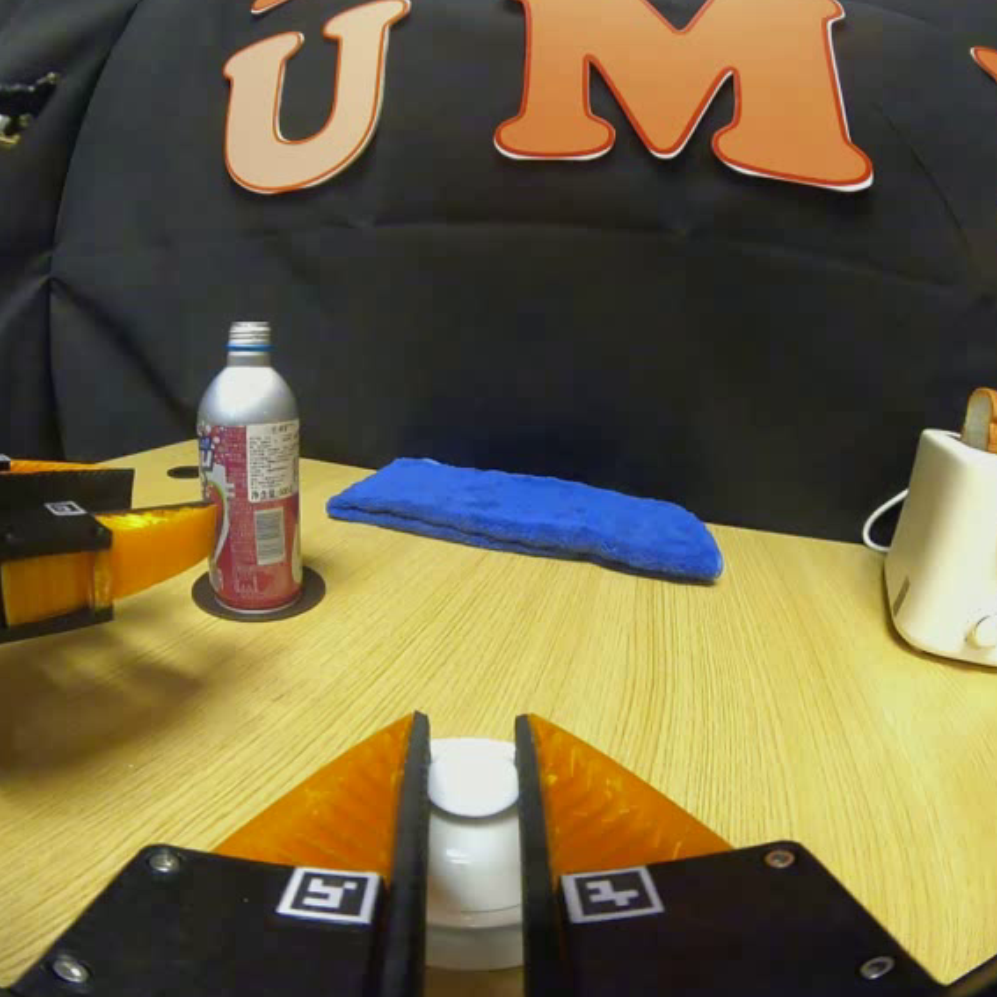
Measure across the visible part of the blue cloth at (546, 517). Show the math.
Actual span ~ 35.6 cm
Opposite edges: (354, 485), (718, 547)
Span in pixels = sqrt((718 - 354)**2 + (547 - 485)**2) = 369 px
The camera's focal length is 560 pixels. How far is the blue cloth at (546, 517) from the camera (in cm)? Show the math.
Depth = focal length * actual span / span in pixels = 560 * 35.6 / 369 = 54.0 cm
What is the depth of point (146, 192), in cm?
63.4
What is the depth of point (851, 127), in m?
0.314
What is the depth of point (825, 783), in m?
0.199
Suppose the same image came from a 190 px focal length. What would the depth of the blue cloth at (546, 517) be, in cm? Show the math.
Depth = focal length * actual span / span in pixels = 190 * 35.6 / 369 = 18.3 cm
